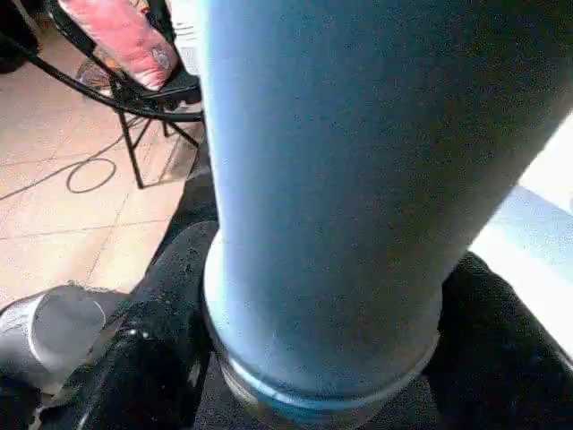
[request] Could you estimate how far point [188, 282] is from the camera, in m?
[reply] 0.071 meters.
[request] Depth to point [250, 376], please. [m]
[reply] 0.069 meters.
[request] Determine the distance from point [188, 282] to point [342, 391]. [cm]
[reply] 3.6 centimeters.
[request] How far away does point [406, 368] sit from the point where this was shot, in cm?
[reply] 6.9 centimeters.
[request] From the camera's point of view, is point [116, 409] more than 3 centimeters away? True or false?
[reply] True.
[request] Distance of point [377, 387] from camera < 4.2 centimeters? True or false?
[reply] False.
